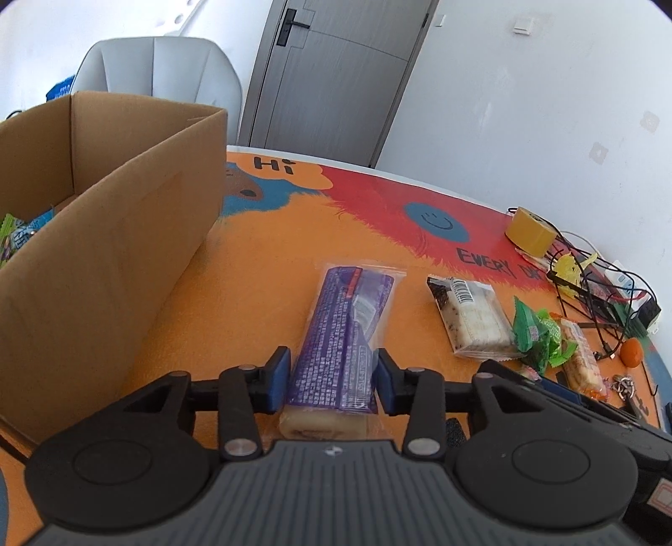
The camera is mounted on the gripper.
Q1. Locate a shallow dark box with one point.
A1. not in frame

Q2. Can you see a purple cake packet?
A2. yes

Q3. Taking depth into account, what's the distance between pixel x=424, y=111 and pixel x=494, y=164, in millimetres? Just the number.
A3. 627

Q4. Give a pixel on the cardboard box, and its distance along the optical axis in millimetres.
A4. x=113, y=234, 88 millimetres

